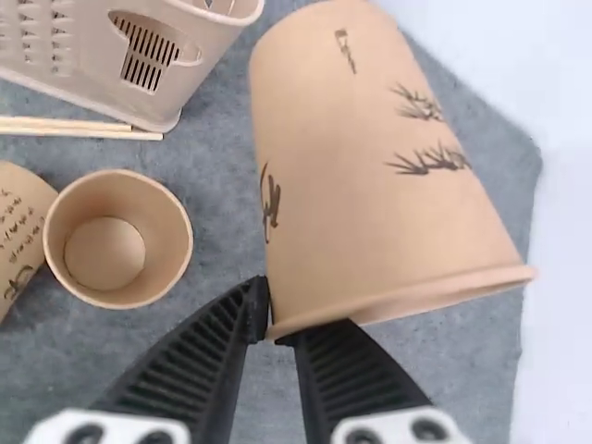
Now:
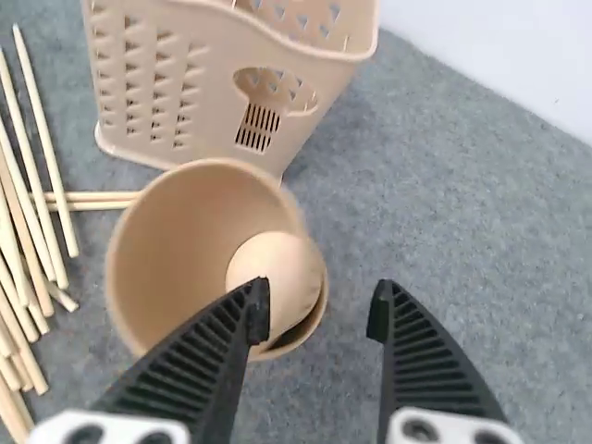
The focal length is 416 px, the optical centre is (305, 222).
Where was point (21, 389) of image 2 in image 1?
out of view
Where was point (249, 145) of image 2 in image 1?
[137, 82]
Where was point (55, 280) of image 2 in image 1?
out of view
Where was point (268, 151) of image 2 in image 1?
[158, 93]
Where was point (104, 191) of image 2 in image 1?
out of view
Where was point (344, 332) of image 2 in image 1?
[229, 272]
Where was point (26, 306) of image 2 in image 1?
out of view
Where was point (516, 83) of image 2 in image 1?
[438, 37]
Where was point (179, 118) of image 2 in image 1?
[55, 45]
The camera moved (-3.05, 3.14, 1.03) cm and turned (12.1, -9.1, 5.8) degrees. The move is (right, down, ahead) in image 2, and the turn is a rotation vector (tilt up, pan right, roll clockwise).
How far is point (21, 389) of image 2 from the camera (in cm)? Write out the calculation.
Match in image 1: out of view, so can't triangulate
Estimated depth ≈ 23.6 cm
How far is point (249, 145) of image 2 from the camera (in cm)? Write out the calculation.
Match in image 1: (137, 82)
Lens distortion: small
Corrected for the turn = (137, 82) rotated by (-12.1, 9.1, -5.8) degrees = (207, 192)
Shift in y = 192 − 145 = 47 px
Pixels from centre = 192 − 222 = -30 px
Depth = (focal length × move down − pixels from centre × move ahead) / shift = (416 × 3.14 − (-30) × 1.03) / 47 = (1306.24 − (-30.9)) / 47 = 1337.14 / 47 = 28.4 cm
